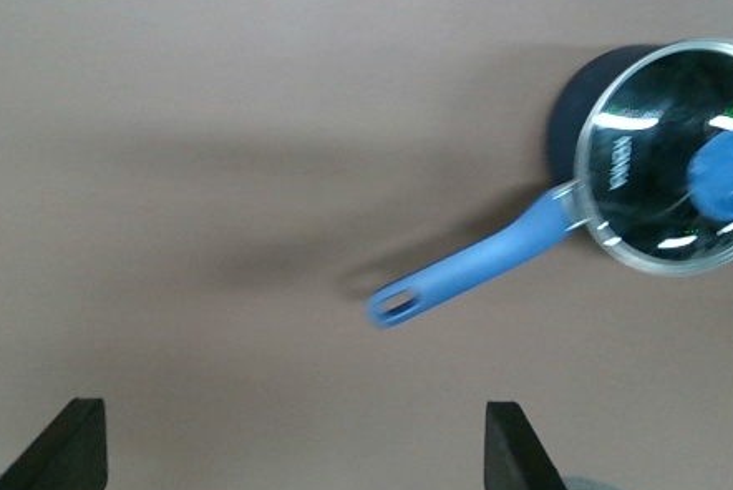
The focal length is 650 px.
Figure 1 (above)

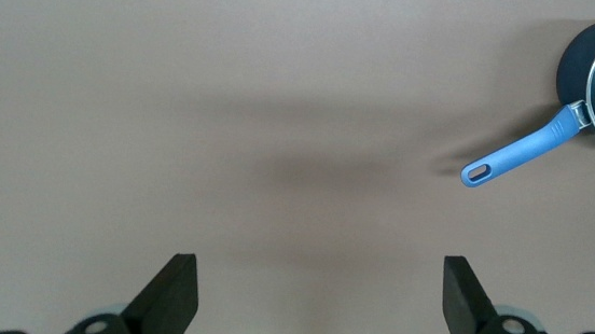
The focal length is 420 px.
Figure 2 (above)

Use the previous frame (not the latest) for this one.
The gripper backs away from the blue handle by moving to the left.
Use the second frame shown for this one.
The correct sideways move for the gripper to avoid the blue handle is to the left.
